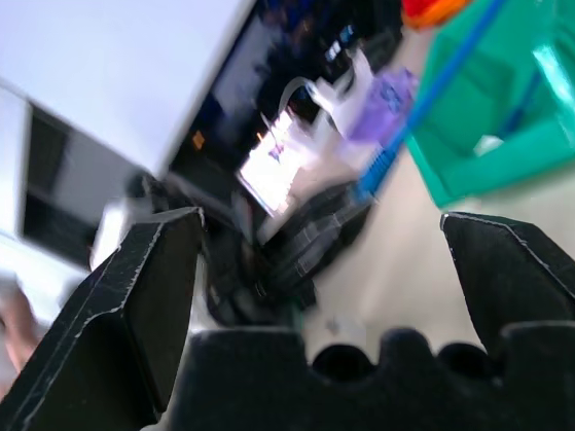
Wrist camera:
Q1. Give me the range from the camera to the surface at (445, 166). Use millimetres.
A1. 306

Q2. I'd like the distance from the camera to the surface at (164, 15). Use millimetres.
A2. 995

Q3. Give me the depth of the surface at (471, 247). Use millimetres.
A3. 90

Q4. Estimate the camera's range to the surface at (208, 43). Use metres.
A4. 1.015

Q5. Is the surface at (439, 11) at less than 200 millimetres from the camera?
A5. no

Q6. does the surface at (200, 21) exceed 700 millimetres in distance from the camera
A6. yes

